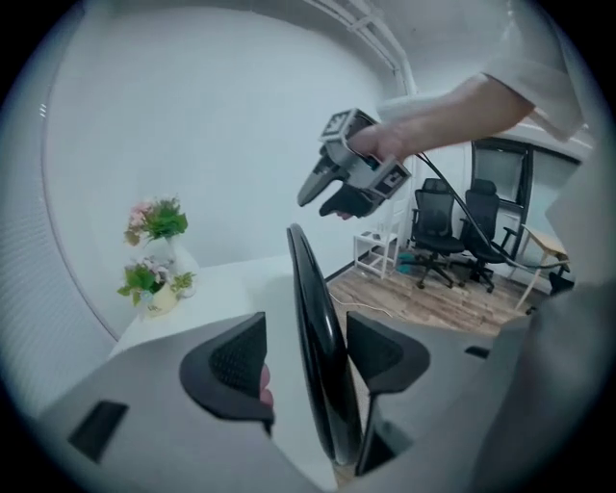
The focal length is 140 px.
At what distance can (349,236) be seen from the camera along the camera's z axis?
1662 mm

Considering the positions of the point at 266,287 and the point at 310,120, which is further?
the point at 310,120

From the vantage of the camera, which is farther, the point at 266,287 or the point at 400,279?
the point at 400,279

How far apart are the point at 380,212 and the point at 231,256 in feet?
6.59

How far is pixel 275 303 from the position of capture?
39.5 cm

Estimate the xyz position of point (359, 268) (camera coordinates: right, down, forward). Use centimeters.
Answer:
(67.4, 32.2, 181.5)

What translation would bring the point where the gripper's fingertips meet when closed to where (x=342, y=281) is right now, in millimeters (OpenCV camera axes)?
(385, 385, 1495)

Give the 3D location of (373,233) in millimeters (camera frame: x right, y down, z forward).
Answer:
(813, -124, 1689)

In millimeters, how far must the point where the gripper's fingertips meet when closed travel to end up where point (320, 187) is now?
214

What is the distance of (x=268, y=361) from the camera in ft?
0.78

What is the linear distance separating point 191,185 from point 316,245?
1.08 m

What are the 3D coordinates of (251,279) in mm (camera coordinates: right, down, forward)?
(-209, 135, 510)

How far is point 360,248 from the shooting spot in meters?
1.87

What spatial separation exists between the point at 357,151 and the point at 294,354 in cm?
38.5

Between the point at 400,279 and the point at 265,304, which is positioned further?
the point at 400,279

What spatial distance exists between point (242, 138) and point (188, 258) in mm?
768

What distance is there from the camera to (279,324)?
12.92 inches

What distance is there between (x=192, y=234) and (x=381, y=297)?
1.66 m

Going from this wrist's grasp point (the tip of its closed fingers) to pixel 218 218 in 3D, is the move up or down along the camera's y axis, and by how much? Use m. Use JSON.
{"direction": "up", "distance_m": 0.211}

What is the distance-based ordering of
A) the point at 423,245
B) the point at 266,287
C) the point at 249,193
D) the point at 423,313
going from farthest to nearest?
the point at 423,245, the point at 423,313, the point at 249,193, the point at 266,287

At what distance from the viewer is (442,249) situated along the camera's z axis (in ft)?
3.65

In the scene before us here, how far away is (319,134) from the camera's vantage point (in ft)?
3.44

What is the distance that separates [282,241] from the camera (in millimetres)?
1132

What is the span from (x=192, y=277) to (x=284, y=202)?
2.544 ft

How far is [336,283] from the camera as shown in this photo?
5.204 ft

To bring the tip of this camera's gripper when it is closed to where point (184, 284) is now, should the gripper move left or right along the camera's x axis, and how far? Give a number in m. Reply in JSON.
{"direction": "left", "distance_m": 0.432}

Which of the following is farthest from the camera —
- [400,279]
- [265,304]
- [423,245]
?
[400,279]
